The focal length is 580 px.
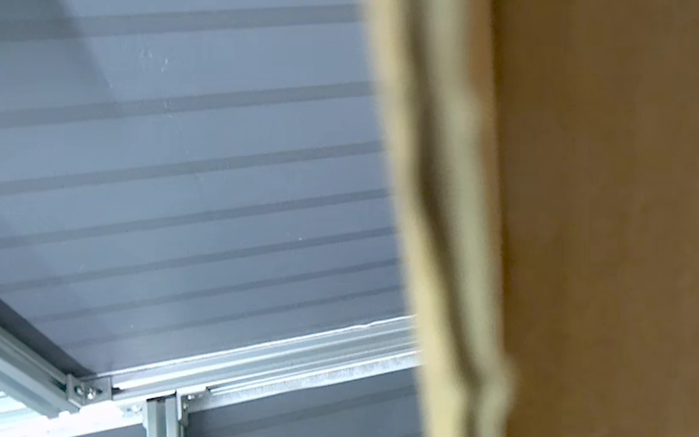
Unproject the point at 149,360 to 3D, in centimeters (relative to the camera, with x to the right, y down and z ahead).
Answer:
(-20.5, 14.9, 69.4)

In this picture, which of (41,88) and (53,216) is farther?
(53,216)

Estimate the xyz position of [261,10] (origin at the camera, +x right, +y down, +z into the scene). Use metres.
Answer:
(-0.042, -0.105, 0.364)

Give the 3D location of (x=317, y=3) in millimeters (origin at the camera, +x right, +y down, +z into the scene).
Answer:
(-13, -110, 362)

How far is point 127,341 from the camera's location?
2.138ft

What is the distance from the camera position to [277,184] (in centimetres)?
48.4

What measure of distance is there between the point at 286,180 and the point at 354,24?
0.143m

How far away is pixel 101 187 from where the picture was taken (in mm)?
465

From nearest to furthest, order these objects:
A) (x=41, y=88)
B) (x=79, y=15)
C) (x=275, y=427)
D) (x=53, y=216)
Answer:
(x=79, y=15) → (x=41, y=88) → (x=53, y=216) → (x=275, y=427)

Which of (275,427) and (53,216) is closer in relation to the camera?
(53,216)

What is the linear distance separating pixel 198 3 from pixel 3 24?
92 millimetres

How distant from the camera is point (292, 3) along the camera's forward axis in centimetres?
36.1

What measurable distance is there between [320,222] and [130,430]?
0.345 m

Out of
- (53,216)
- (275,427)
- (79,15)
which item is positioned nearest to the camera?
(79,15)

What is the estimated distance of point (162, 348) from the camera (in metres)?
0.678

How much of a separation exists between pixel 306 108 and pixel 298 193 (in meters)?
0.087

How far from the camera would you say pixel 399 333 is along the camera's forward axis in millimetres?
715

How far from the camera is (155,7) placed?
0.358 meters

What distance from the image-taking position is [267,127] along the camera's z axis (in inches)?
17.10

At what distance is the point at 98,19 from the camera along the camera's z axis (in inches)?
14.22

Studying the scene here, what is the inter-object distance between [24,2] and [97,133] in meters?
0.088

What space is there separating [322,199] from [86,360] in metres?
0.326

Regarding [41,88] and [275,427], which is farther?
[275,427]
